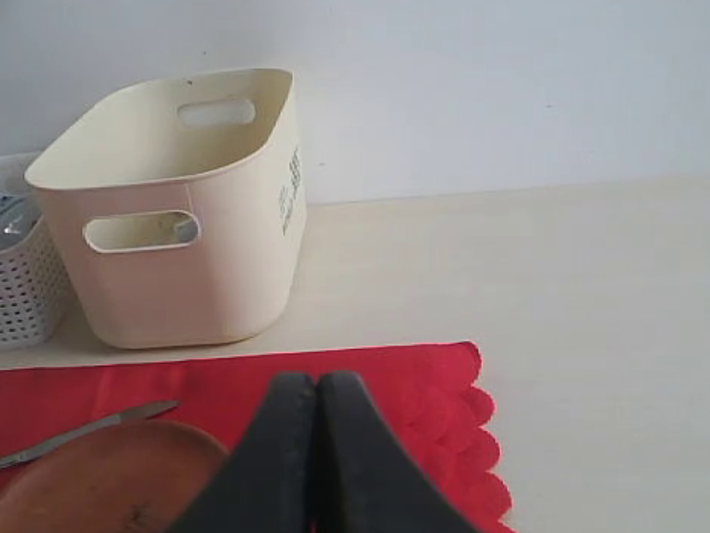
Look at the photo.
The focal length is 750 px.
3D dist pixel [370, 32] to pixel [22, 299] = 36.3 centimetres
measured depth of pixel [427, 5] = 63.1 centimetres
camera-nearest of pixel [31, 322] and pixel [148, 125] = pixel [31, 322]
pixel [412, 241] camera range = 65.8 centimetres
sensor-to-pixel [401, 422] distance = 45.3 centimetres
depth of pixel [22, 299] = 56.5 centimetres
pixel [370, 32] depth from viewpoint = 64.8 centimetres
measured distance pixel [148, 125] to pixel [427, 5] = 27.8 centimetres
